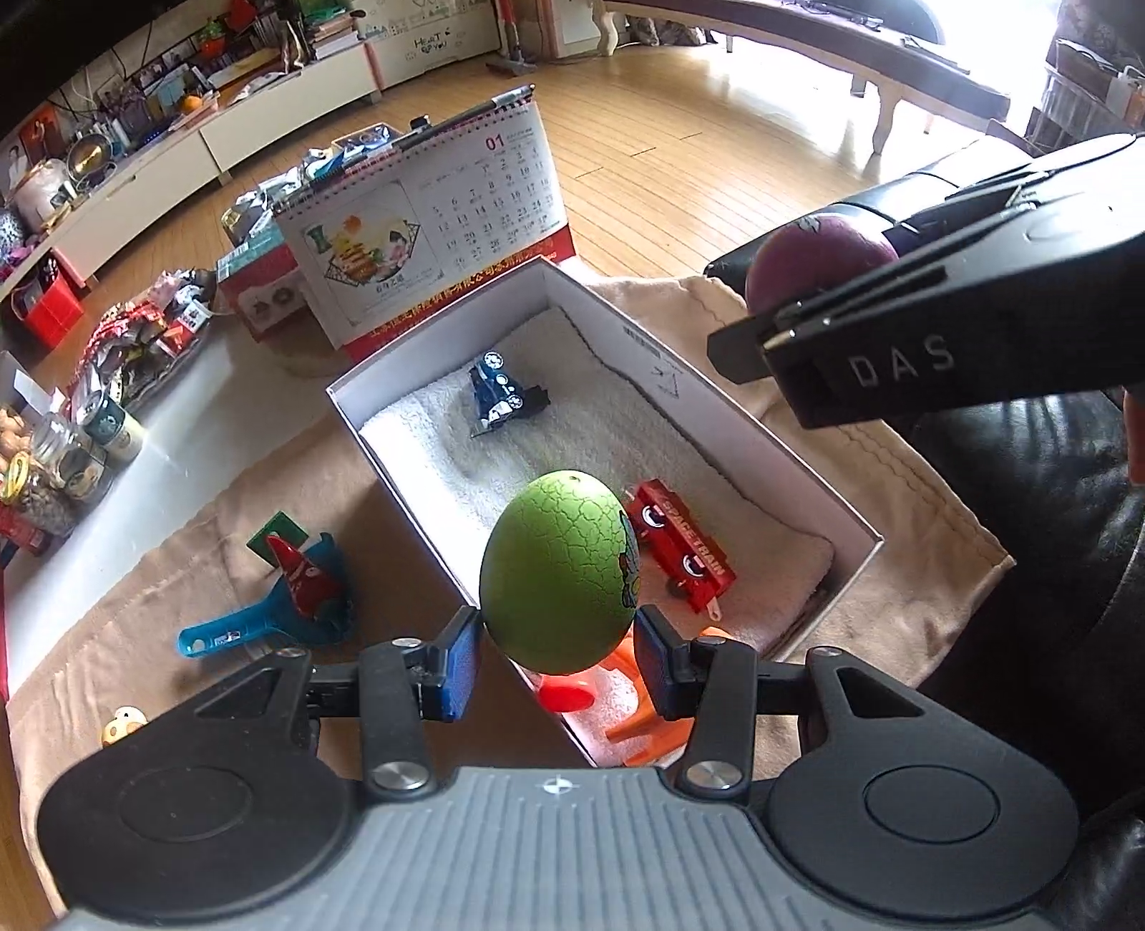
From end to end, how long is the red toy at <698, 567>? Round it. Reply in plain English. 3 in or so.
The tan cloth at <912, 602> is how far from the camera? Round it. Reply in plain English. Somewhere near 13 in.
